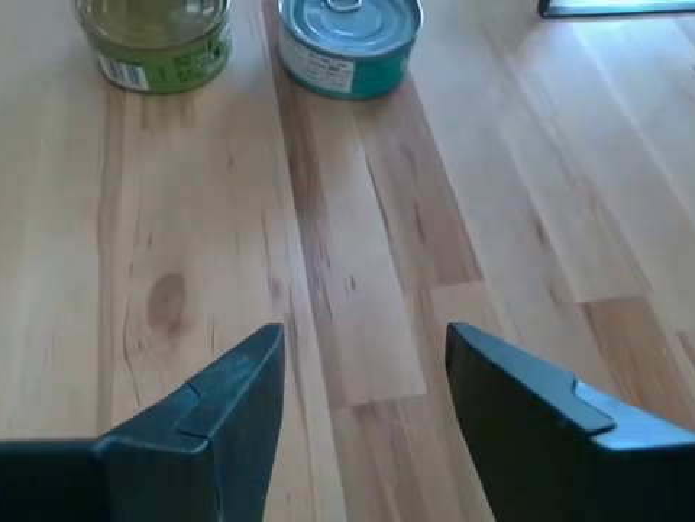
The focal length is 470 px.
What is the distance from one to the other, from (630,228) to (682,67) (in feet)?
0.530

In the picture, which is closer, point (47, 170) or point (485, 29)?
point (47, 170)

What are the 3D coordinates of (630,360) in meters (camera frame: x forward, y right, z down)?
(0.226, 0.133, 0.047)

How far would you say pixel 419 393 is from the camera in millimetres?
206

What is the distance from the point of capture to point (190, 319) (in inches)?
8.21

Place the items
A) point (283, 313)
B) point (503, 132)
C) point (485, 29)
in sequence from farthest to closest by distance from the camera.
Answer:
1. point (485, 29)
2. point (503, 132)
3. point (283, 313)

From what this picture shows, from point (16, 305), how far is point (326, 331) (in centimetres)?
13.8

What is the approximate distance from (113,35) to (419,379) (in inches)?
9.29

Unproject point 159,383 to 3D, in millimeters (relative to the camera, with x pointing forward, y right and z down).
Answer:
(194, -79, 51)

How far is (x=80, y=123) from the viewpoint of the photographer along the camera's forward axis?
0.830 ft

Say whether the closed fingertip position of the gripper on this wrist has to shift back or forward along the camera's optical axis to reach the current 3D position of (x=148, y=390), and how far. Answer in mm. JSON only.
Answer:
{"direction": "forward", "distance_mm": 82}

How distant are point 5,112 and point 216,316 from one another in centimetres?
17.3

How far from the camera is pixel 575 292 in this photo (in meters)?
0.241

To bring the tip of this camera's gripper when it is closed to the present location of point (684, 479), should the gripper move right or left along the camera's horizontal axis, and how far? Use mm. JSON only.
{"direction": "right", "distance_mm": 26}

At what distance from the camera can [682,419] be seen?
216 millimetres

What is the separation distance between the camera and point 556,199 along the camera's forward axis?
26.8 centimetres

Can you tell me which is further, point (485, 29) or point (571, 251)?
point (485, 29)

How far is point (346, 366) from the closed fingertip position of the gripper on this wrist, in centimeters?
10.2

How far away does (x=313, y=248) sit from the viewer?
0.767 ft

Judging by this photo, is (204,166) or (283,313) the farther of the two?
(204,166)

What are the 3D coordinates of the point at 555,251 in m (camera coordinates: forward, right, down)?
(0.251, 0.109, -0.005)

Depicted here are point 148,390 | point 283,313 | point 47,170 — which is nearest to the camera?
point 148,390

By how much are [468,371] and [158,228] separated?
0.182 m

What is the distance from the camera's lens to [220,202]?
0.788 ft

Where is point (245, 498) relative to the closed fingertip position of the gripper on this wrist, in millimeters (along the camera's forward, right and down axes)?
(-37, -22, 18)

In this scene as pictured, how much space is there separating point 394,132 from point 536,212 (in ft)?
0.299

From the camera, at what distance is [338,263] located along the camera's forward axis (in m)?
0.232
